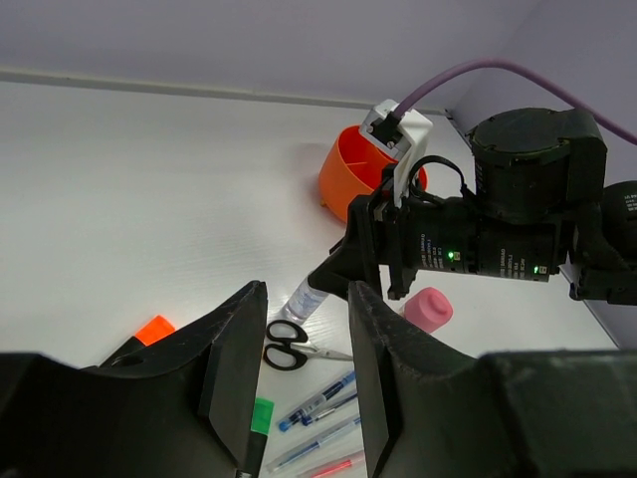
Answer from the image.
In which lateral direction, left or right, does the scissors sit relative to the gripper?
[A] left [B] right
[A] left
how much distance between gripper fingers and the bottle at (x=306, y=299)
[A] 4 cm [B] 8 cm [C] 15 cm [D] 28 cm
[D] 28 cm
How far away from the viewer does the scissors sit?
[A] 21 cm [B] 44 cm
[B] 44 cm
